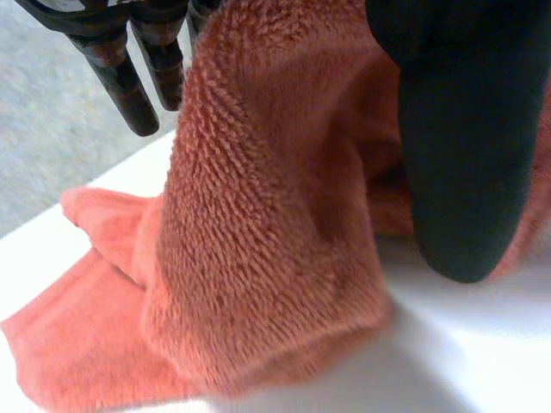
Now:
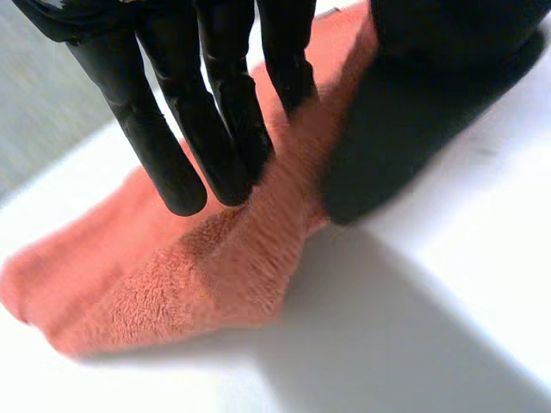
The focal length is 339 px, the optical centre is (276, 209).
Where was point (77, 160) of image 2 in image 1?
[50, 221]
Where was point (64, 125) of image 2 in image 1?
[40, 184]
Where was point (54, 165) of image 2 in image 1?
[26, 225]
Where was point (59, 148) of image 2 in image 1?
[33, 207]
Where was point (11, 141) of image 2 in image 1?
out of view
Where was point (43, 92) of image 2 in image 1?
[21, 152]
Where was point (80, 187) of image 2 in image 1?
[48, 251]
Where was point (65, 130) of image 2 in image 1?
[41, 189]
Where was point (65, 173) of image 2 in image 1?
[34, 235]
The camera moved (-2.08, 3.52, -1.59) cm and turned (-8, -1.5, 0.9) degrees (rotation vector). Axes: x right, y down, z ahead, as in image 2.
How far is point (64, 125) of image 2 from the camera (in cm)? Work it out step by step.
Same point in image 1: (40, 184)
Lens distortion: small
With the camera's turn undone = (40, 184) rotated by (8, 1.5, -0.9) degrees = (48, 140)
Shift in x = 48 - 64 = -16 px
Pixels from centre = 48 - 276 = -228 px
Depth = (focal length * move right - pixels from centre * move ahead) / shift = (339 * (-2.08) - (-228) * (-1.59)) / (-16) = (-705.12 - 362.52) / (-16) = -1067.64 / (-16) = 66.7 cm
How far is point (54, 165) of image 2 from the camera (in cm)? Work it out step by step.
Same point in image 1: (26, 225)
Lens distortion: small
With the camera's turn undone = (26, 225) rotated by (8, 1.5, -0.9) degrees = (39, 182)
Shift in y = 182 - 165 = 17 px
Pixels from centre = 182 - 209 = -27 px
Depth = (focal length * move down - pixels from centre * move ahead) / shift = (339 * 3.52 - (-27) * (-1.59)) / 17 = (1193.28 - 42.93) / 17 = 1150.35 / 17 = 67.7 cm
